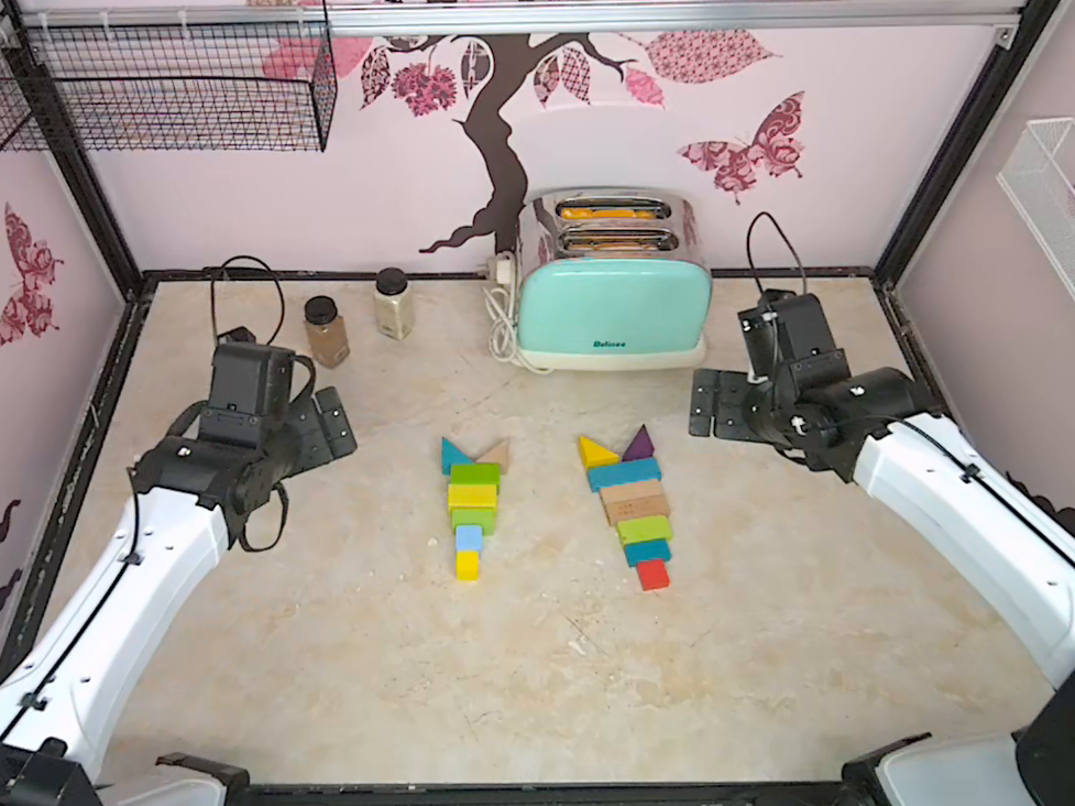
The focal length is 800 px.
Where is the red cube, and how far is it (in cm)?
(654, 575), 92.7 cm
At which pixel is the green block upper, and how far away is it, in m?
(463, 476), 1.017 m
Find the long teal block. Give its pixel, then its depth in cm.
(648, 470), 101.6 cm
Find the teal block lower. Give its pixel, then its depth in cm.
(638, 552), 94.3 cm
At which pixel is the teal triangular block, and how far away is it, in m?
(450, 454), 1.018 m
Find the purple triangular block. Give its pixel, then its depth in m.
(639, 448), 1.011 m
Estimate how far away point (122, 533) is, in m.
0.518
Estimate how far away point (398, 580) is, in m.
0.928
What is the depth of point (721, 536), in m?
0.965
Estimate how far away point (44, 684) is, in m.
0.435
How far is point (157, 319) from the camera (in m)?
1.204
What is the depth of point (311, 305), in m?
1.070
